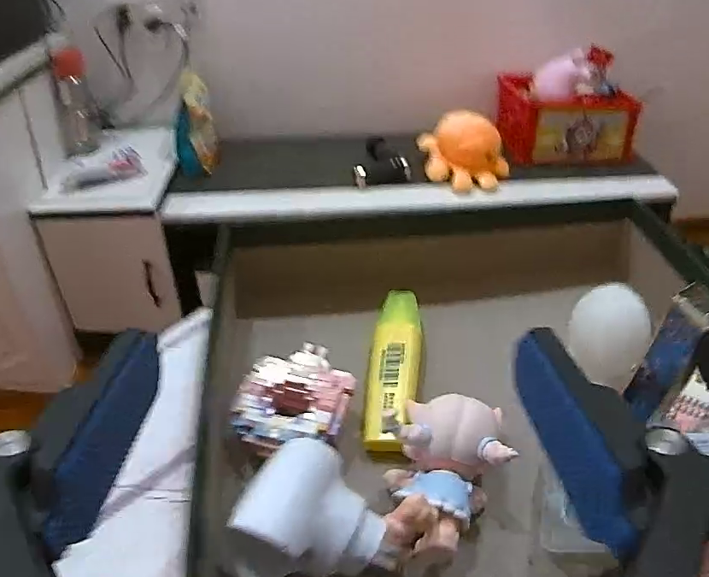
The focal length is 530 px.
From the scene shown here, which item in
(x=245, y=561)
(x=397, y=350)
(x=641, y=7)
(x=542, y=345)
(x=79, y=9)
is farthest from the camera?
(x=641, y=7)

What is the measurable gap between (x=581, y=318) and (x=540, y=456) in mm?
69

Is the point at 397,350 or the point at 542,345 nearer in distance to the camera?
the point at 542,345

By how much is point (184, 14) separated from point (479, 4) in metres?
0.717

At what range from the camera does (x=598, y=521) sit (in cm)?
7.5

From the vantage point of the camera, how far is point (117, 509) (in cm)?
21.3

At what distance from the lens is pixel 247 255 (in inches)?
12.17

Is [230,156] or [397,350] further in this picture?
[230,156]

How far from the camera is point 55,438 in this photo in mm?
76

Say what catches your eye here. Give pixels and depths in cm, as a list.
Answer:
- yellow-green bottle [395, 369]: 26.7 cm
- shallow open box [670, 245]: 28.8 cm
- pink brick-built toy [292, 397]: 24.0 cm
- striped sheet [141, 570]: 19.0 cm

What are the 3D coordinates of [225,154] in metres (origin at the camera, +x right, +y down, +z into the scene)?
(-0.310, -0.315, 1.200)

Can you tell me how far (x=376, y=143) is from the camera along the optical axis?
1204 millimetres

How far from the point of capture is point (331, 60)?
3.853ft

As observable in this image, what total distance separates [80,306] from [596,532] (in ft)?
4.062

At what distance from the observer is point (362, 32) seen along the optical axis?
1136mm

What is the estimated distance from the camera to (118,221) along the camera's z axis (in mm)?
968

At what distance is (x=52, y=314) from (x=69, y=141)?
0.417m

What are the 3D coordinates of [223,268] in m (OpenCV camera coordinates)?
(-0.071, -0.010, 0.282)
